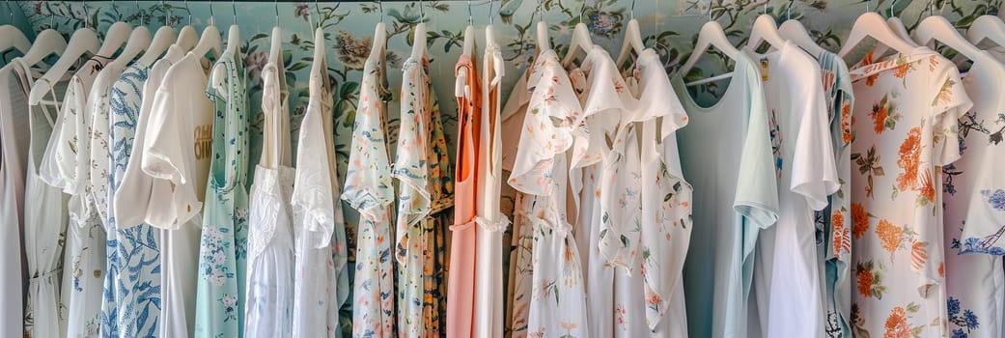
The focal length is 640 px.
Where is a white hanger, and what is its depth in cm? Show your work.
Position in the image: (876, 32)
Opposite edges: (851, 32), (914, 47)
Span in pixels = sqrt((914 - 851)**2 + (47 - 32)**2) = 65 px
Real span ~ 13.0 cm
Distance = focal length * real span / span in pixels = 640 * 13.0 / 65 = 128.0 cm
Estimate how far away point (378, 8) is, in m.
1.457
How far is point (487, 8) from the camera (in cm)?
148.0
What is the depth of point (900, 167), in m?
1.172
